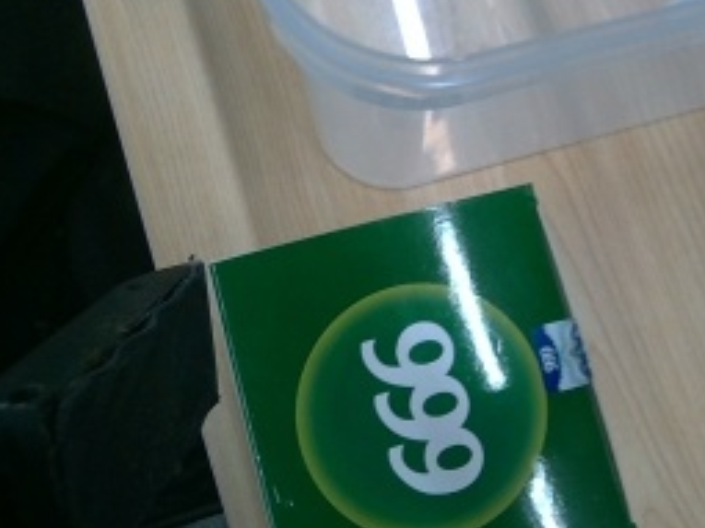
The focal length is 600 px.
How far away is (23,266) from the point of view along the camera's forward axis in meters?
0.285

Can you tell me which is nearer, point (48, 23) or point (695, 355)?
point (695, 355)

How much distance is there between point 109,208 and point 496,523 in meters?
0.230

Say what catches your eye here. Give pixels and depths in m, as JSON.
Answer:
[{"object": "green box", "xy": [427, 404], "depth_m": 0.130}]

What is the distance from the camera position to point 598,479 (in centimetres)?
12.7

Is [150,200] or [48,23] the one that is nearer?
[150,200]

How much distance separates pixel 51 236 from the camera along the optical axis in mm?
289

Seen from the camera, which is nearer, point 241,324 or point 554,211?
point 241,324

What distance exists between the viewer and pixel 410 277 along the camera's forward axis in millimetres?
133

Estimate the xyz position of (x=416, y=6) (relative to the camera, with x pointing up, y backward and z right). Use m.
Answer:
(0.100, -0.230, 0.025)

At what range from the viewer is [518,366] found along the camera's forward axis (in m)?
0.130

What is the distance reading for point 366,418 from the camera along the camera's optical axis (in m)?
0.130

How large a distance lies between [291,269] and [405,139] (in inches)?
2.46

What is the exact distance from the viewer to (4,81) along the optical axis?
240mm

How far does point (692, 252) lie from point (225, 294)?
0.561 ft

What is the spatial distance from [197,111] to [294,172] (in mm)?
40

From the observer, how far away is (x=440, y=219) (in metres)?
0.135

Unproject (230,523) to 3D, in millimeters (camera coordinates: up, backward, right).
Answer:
(-80, -194, -37)
